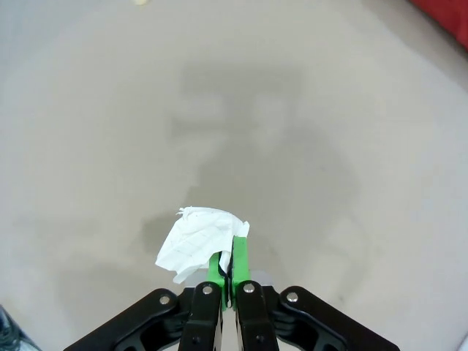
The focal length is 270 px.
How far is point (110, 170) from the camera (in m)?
0.175
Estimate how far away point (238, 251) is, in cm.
12.6
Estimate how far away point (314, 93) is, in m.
0.165
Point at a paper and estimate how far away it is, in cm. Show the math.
Position in the image: (203, 232)
Opposite edges: (186, 277), (219, 210)
Span in the image = √((219 − 186)² + (277 − 210)²) = 75 px
Actual span ≈ 4.2 cm
Distance from the camera = focal length × actual span / span in the image = 270 × 4.2 / 75 = 15.1 cm
